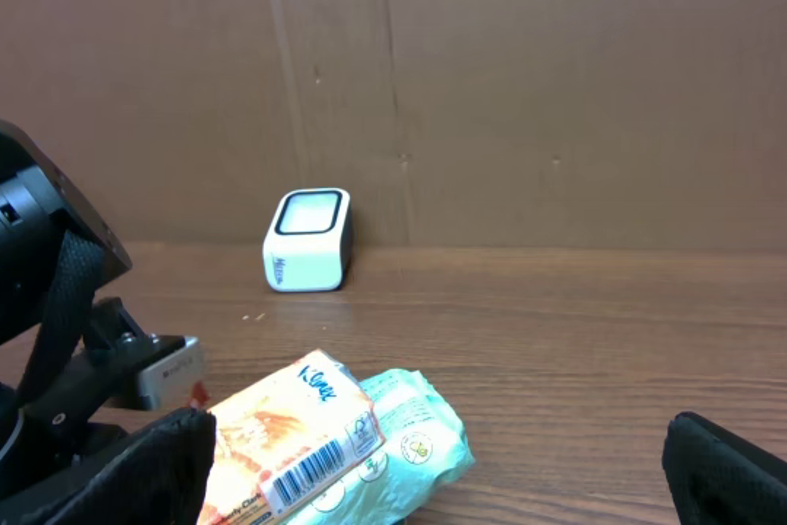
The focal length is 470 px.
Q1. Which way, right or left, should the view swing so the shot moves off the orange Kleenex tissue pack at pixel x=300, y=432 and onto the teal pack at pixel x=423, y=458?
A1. right

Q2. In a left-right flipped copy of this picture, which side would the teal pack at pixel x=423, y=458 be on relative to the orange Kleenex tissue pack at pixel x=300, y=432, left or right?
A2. left

